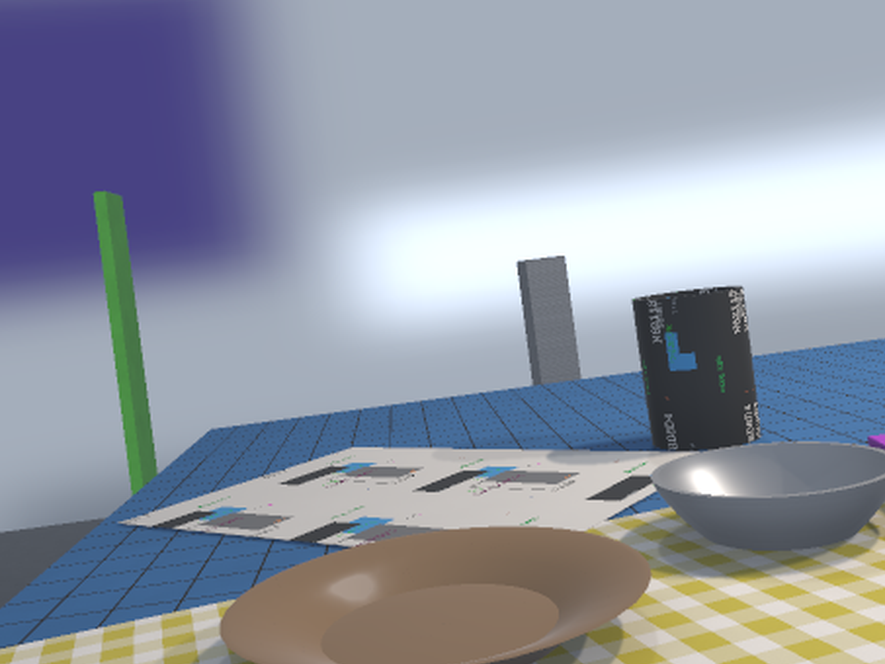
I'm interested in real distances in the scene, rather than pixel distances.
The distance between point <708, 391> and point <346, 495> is 226mm.
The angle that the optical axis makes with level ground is 4°.
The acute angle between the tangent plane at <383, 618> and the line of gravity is 90°.
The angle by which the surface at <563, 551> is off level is 21°.
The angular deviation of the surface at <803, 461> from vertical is 31°.
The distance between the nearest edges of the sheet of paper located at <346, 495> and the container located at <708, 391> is 9mm.
